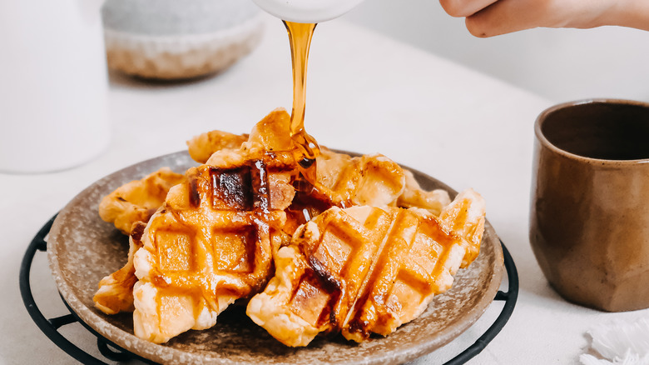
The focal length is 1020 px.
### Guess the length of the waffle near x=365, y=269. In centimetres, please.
11.5 centimetres

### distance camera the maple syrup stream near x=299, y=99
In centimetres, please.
50.6 centimetres

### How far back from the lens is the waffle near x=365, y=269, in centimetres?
46.7 centimetres

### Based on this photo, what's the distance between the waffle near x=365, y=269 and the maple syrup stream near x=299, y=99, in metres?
0.095 metres

